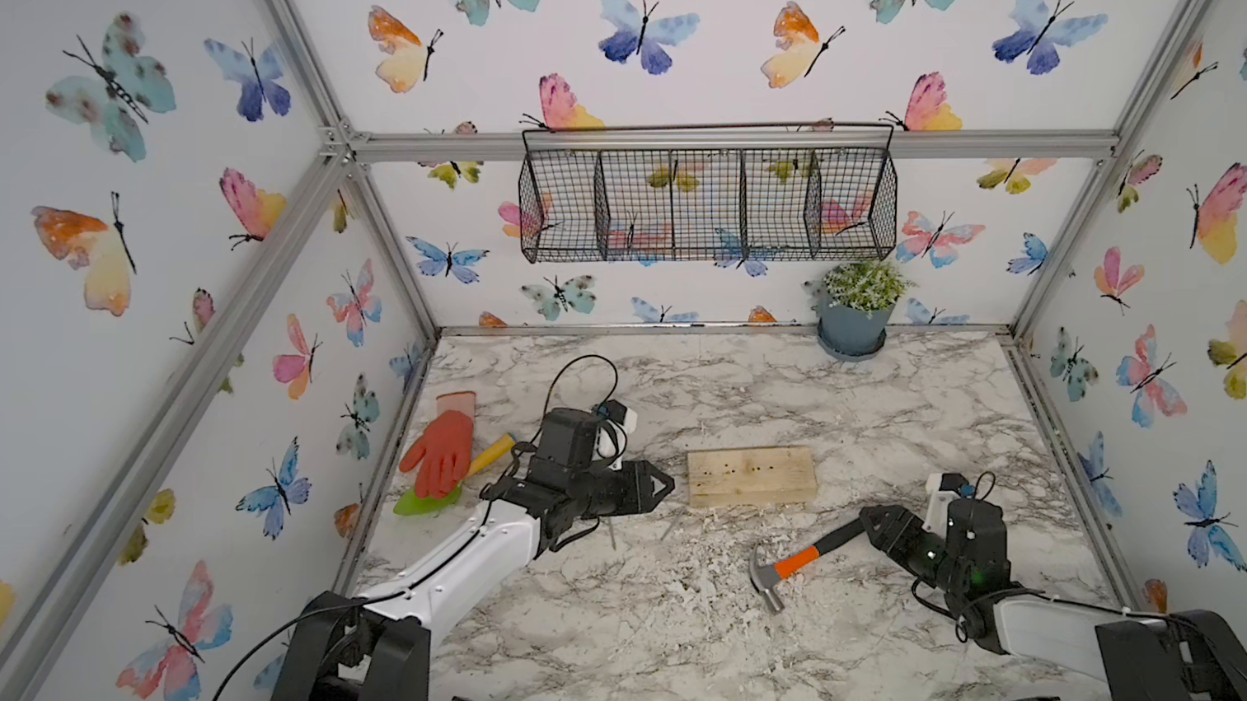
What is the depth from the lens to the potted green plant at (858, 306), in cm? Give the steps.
Edge pixels: (824, 293), (891, 320)
Actual size ≈ 12.7 cm
Apparent size = sqrt((891 - 824)^2 + (320 - 293)^2) = 72 px
Focal length ≈ 620 px
Distance = focal length * actual size / apparent size = 620 * 12.7 / 72 = 109.4 cm
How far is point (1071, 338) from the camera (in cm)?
112.3
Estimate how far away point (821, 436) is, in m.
1.076
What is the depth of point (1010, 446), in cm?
106.3
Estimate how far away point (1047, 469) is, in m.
1.033
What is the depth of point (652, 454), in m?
1.054
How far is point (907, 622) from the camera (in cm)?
87.8
